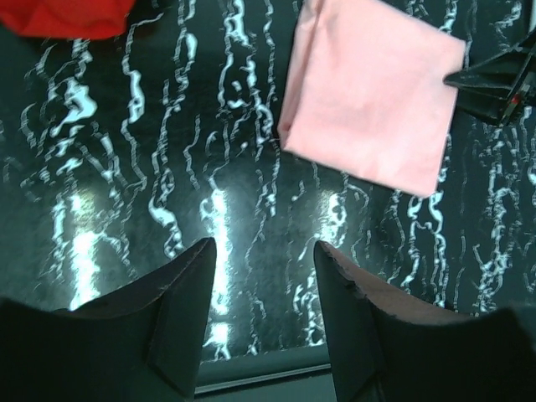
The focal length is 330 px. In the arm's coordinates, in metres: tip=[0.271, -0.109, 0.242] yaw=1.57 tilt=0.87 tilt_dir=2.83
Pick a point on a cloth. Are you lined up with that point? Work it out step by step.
Cloth: at (45, 18)
Going straight down, the gripper lands at: (195, 210)
Offset right in the image ≈ -0.134 m
Offset up in the image ≈ 0.172 m
Image right, in the arm's axes = (cos(yaw), sin(yaw)) = (cos(1.57), sin(1.57)) = (0.001, 1.000)
Image up, in the arm's axes = (-sin(yaw), cos(yaw)) = (-1.000, 0.001)
Move = offset right * image right + offset up * image up = -0.134 * (0.001, 1.000) + 0.172 * (-1.000, 0.001) = (-0.172, -0.134) m
Target = tip + move = (0.271, -0.109) + (-0.172, -0.134) = (0.099, -0.243) m
Distance to move = sqrt((-0.172)^2 + (-0.134)^2) = 0.218 m
Lined up (within 0.02 m)? 0.218 >= 0.02, so no
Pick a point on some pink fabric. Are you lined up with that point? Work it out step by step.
Pink fabric: at (367, 110)
Going straight down, the gripper lands at: (195, 210)
Offset right in the image ≈ 0.202 m
Offset up in the image ≈ 0.121 m
Image right, in the arm's axes = (cos(yaw), sin(yaw)) = (cos(1.57), sin(1.57)) = (0.001, 1.000)
Image up, in the arm's axes = (-sin(yaw), cos(yaw)) = (-1.000, 0.001)
Move = offset right * image right + offset up * image up = 0.202 * (0.001, 1.000) + 0.121 * (-1.000, 0.001) = (-0.121, 0.202) m
Target = tip + move = (0.271, -0.109) + (-0.121, 0.202) = (0.150, 0.093) m
Distance to move = sqrt((-0.121)^2 + 0.202^2) = 0.235 m
Lined up (within 0.02 m)? 0.235 >= 0.02, so no
